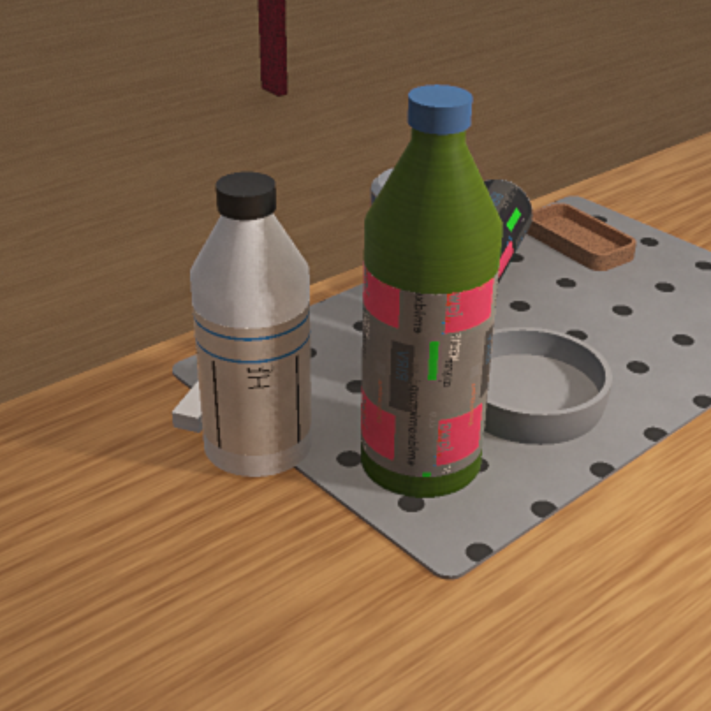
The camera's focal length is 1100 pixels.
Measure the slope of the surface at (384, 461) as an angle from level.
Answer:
89°
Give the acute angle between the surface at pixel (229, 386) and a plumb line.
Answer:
0°
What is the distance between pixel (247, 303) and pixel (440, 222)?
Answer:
4 in
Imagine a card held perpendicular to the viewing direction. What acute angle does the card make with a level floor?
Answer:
57°
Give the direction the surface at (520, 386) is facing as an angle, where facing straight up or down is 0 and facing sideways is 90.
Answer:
0°
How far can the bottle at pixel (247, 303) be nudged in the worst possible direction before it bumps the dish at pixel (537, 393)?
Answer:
4 in
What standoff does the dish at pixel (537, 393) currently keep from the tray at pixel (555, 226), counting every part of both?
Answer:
5 in
